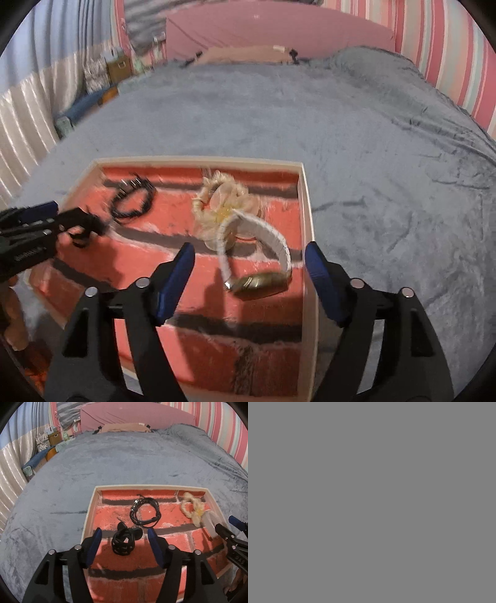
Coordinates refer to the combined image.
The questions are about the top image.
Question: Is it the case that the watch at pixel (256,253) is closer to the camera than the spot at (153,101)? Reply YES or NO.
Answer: YES.

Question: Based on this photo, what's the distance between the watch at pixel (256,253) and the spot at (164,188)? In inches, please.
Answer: About 5.9 in.

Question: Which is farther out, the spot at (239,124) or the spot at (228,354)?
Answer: The spot at (239,124).

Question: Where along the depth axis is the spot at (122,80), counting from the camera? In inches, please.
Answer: About 53.3 in.

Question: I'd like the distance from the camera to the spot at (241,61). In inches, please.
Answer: About 39.6 in.

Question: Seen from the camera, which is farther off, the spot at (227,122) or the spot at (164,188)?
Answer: The spot at (227,122).

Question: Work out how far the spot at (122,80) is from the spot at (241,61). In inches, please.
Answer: About 51.8 in.

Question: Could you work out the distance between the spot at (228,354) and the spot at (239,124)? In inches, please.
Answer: About 14.3 in.

